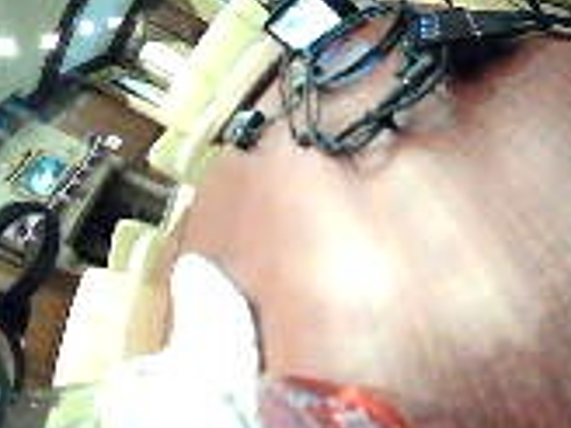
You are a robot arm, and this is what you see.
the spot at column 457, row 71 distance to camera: 6.5 in
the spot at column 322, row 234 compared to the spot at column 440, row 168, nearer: The spot at column 440, row 168
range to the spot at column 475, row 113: 5.5 in
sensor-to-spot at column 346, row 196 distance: 8.1 in
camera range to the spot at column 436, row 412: 3.4 in
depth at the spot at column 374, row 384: 4.6 in
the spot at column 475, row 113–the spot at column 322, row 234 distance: 5.5 in
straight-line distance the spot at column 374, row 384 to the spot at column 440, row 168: 5.1 in
